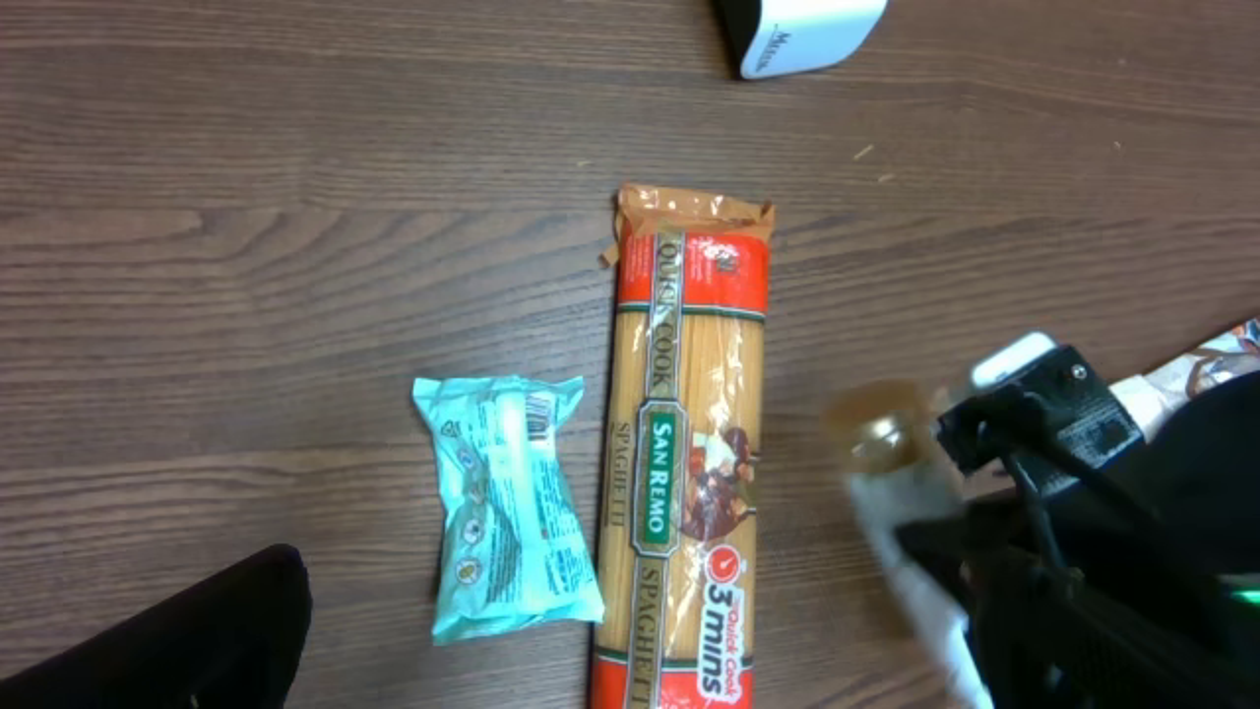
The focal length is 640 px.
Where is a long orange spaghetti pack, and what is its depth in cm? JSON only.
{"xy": [672, 662], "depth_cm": 30.9}
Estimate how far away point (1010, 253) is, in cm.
44.8
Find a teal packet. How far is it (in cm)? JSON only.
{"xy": [518, 572], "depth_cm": 30.5}
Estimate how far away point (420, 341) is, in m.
0.339
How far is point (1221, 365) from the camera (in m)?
0.463
